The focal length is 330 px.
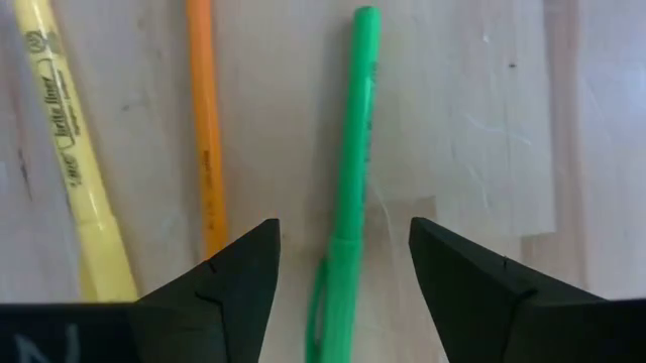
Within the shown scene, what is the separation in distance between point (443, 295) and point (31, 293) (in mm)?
140

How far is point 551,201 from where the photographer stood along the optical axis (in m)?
0.12

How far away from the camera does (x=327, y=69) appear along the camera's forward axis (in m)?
0.11

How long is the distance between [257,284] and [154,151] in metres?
0.07

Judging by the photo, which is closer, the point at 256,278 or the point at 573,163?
the point at 256,278

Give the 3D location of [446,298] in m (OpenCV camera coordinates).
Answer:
(0.032, 0.031, 0.084)

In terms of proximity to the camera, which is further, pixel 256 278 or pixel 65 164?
pixel 65 164

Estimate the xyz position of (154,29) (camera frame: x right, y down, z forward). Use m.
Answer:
(-0.055, -0.050, 0.108)

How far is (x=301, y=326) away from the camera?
0.400 feet

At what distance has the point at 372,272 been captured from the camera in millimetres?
120

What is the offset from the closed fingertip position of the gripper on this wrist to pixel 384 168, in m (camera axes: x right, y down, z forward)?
(0.011, -0.022, 0.007)

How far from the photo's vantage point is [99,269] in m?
0.11

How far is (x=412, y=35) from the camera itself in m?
0.11

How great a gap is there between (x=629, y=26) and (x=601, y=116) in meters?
0.03

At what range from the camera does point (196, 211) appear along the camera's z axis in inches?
4.53

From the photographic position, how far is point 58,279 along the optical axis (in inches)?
4.60

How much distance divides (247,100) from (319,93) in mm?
24

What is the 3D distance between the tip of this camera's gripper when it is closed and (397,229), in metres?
0.02

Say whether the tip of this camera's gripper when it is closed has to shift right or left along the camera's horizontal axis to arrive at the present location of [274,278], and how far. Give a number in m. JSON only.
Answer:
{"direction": "left", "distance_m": 0.024}

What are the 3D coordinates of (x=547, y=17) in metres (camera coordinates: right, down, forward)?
(0.077, -0.056, 0.111)

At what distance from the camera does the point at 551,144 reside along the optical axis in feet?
0.38

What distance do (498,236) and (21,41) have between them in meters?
0.18

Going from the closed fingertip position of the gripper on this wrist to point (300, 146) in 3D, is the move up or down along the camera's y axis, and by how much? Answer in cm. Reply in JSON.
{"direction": "up", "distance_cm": 3.0}

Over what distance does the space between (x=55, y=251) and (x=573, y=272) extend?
190 millimetres
